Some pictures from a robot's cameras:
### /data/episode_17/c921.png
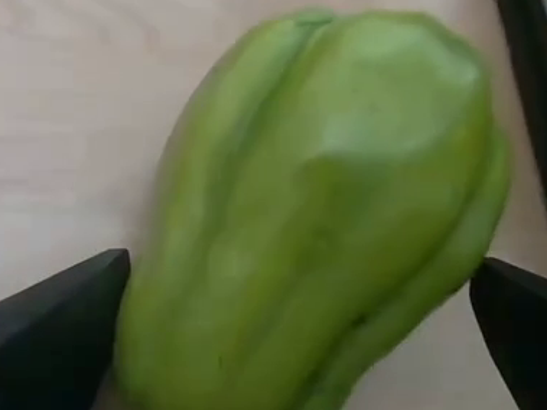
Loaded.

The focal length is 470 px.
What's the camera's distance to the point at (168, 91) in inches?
5.3 in

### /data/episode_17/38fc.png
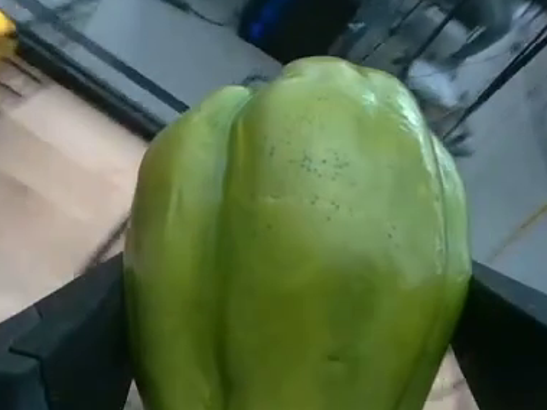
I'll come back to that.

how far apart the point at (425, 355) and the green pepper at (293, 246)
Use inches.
1.3 in

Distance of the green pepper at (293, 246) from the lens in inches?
3.0 in

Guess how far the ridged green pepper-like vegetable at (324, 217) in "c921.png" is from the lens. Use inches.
3.3 in

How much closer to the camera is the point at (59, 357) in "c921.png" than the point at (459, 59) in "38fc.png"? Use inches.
116.2 in

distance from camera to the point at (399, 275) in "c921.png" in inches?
3.5 in

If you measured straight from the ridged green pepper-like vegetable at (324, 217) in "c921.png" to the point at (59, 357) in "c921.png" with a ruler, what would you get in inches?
2.0 in

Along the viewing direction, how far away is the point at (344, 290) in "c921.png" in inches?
3.4 in

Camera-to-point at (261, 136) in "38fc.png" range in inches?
3.2 in

